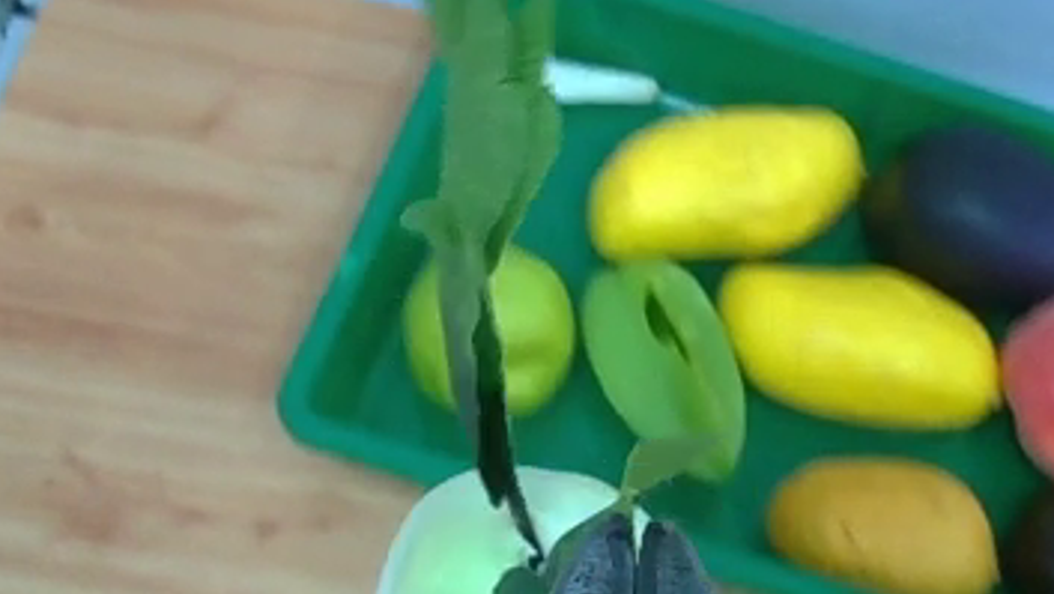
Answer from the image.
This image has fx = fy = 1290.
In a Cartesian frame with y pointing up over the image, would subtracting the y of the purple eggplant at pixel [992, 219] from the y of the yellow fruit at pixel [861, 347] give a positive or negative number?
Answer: Negative
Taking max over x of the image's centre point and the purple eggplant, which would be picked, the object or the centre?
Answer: The object
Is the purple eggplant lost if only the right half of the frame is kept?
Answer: No
